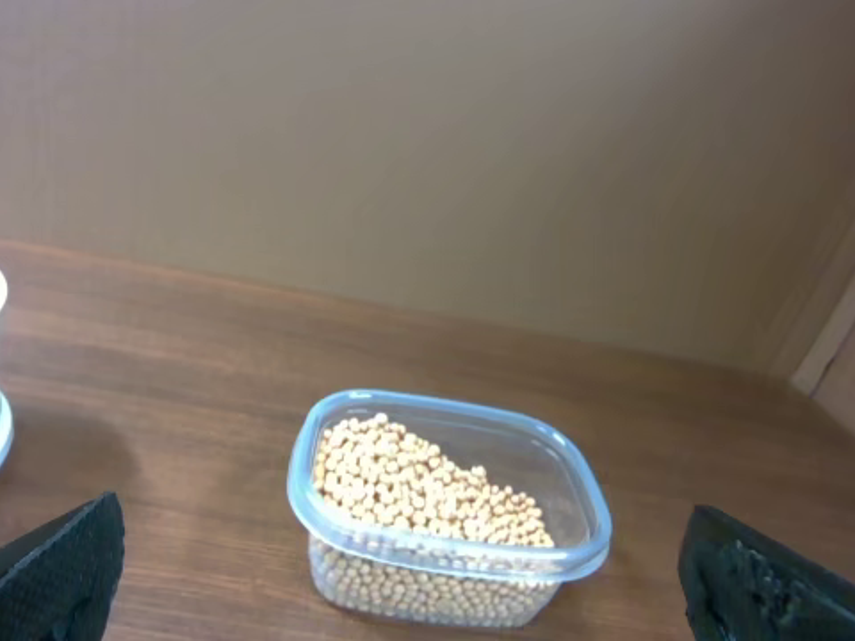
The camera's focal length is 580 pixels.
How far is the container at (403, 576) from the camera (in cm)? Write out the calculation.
Actual span: about 15.2 cm
Opposite edges: (290, 490), (610, 536)
Span in pixels = sqrt((610 - 290)^2 + (536 - 490)^2) = 323 px
Depth = focal length * actual span / span in pixels = 580 * 15.2 / 323 = 27.3 cm
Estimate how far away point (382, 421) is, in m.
0.332
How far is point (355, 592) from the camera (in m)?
0.277
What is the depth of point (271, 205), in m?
0.590
